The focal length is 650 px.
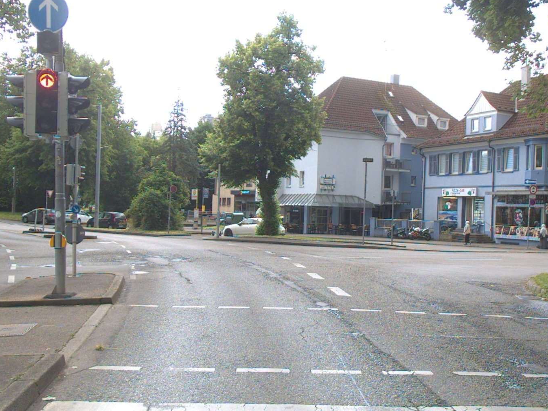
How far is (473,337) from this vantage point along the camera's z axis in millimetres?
8152

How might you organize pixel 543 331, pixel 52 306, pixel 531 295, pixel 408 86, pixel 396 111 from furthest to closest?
1. pixel 408 86
2. pixel 396 111
3. pixel 531 295
4. pixel 52 306
5. pixel 543 331

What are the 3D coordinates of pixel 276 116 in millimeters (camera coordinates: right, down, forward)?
(135, -4637, 35990)

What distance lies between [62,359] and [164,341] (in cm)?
156

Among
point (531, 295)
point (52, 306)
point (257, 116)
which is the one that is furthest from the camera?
point (257, 116)

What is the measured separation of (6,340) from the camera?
7.61 meters

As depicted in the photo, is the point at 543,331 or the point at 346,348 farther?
the point at 543,331

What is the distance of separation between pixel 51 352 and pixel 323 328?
3.42 metres

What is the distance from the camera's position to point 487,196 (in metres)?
47.5

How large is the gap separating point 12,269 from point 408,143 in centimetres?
4835

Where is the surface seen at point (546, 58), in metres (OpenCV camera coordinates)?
(7.06, -3.64, 16.58)

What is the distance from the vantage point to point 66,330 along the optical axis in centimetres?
809

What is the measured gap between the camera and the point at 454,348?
7509mm

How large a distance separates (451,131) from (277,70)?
22716 millimetres

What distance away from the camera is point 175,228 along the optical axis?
45303 mm

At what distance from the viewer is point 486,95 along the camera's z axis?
48358mm

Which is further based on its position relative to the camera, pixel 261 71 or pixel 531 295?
pixel 261 71

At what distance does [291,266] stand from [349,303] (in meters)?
7.60

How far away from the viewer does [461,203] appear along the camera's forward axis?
5017 centimetres

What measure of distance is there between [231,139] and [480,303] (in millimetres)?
24755

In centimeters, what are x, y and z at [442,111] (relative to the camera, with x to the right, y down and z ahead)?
(1711, -910, 6554)

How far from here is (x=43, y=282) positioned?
12797 mm

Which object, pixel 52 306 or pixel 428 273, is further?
pixel 428 273
